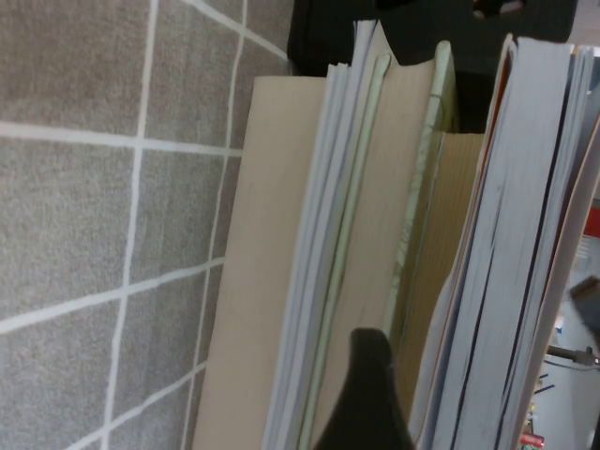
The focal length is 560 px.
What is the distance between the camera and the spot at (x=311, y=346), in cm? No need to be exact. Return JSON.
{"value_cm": 19}

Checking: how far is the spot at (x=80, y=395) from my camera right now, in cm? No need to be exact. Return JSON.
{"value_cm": 16}

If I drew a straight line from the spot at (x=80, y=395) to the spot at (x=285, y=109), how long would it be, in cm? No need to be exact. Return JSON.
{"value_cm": 12}

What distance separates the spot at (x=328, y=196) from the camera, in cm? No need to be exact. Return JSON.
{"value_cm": 18}

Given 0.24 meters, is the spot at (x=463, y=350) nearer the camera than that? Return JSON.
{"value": true}

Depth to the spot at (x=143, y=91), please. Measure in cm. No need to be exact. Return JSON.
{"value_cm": 16}

